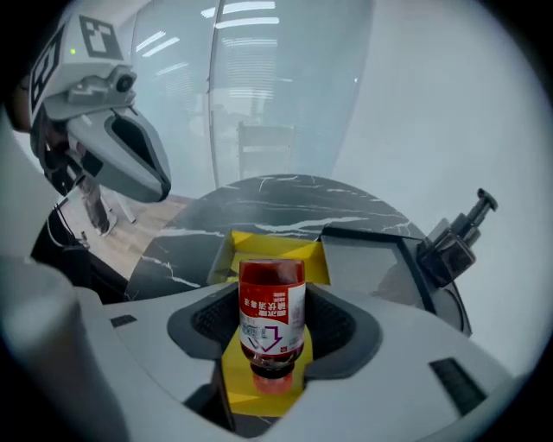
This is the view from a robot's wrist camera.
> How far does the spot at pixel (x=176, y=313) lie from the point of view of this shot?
Approx. 4.0 cm
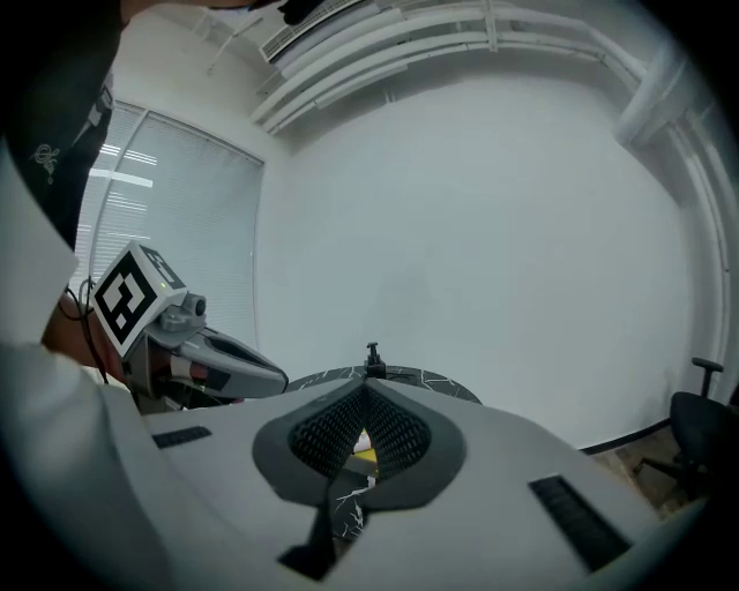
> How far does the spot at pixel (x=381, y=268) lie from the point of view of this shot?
Approx. 100.9 cm
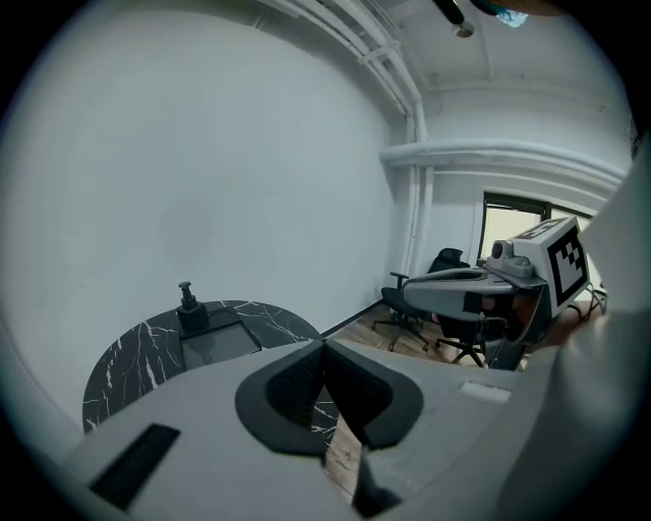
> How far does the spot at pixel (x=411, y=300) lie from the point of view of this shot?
Approx. 12.9 cm
